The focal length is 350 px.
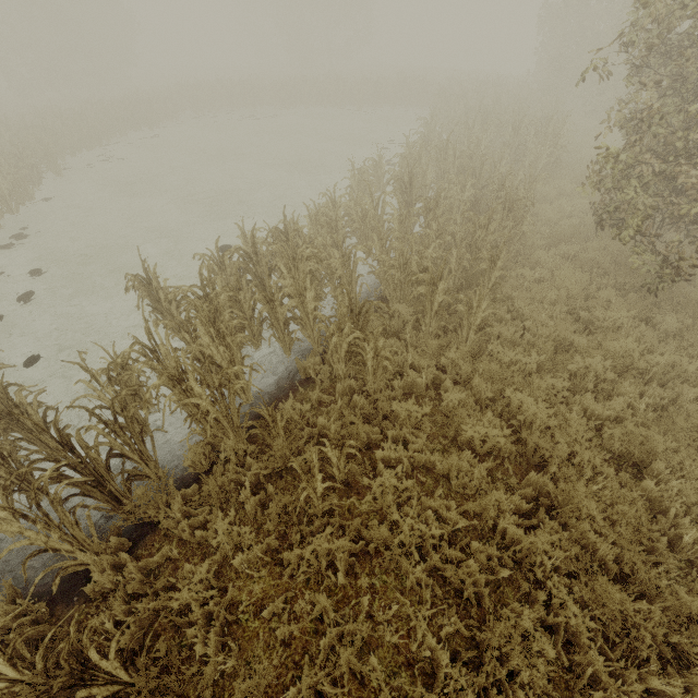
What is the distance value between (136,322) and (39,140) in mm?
13856

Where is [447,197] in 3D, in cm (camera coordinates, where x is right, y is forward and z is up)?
(263, 930, 402)

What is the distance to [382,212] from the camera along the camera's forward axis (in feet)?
29.3

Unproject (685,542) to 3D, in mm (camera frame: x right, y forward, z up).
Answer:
(3736, 3875, -2149)

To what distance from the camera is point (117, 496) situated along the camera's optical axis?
4.37 meters

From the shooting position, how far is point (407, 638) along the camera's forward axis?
3.57 m

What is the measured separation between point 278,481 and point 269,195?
13.1 m

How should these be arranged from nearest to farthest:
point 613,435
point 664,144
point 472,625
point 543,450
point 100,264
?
point 472,625
point 543,450
point 613,435
point 664,144
point 100,264

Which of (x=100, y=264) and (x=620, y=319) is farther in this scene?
(x=100, y=264)

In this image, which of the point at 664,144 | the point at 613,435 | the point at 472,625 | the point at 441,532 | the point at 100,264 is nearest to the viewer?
the point at 472,625

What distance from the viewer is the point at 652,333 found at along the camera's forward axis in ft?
19.4

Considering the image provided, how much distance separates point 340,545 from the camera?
3836 millimetres

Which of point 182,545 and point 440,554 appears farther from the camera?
point 182,545

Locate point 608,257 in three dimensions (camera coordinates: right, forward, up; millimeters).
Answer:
(5758, 7758, 2024)

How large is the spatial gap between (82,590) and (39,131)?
74.3ft

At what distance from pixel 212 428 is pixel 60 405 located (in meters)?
3.82

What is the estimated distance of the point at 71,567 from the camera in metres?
3.80

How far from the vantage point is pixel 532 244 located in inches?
352

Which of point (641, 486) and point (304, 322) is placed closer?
point (641, 486)

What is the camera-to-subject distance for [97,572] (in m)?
3.91

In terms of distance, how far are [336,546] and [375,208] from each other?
25.1 ft

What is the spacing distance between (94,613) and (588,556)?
5.36 meters
